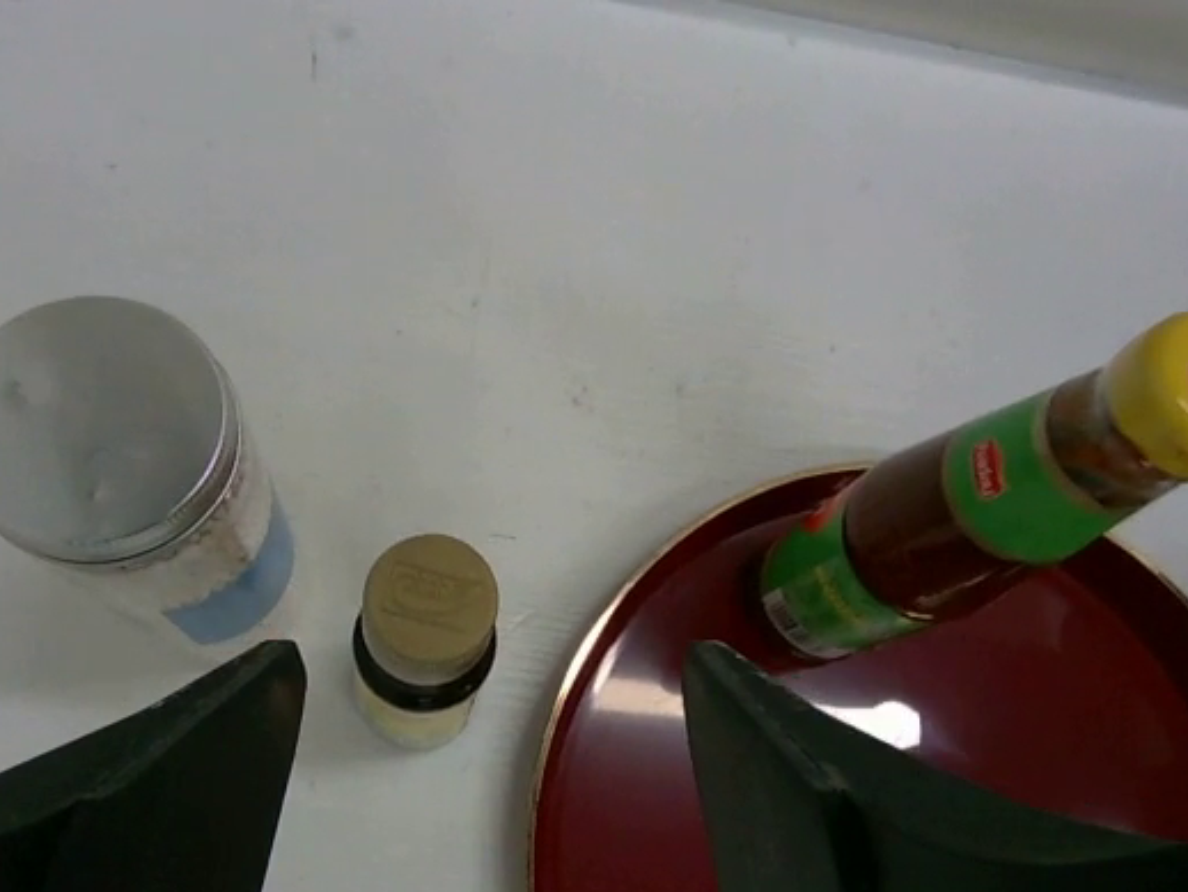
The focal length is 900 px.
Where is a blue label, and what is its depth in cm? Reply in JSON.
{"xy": [221, 617], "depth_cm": 25.7}
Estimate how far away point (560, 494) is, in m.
0.36
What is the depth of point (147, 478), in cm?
18.5
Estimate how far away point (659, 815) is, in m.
0.33
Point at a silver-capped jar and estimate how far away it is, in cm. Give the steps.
Pixel: (99, 446)
Opposite edges: (72, 576), (208, 351)
Apparent size = √((208 - 72)² + (576 - 351)²) = 263 px
Actual size ≈ 5.7 cm
Depth = focal length × actual size / apparent size = 900 × 5.7 / 263 = 19.5 cm
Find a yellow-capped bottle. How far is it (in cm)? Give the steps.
Pixel: (943, 526)
Opposite edges: (988, 415), (1060, 561)
Apparent size = √((1060 - 988)² + (561 - 415)²) = 163 px
Actual size ≈ 4.0 cm
Depth = focal length × actual size / apparent size = 900 × 4.0 / 163 = 22.1 cm
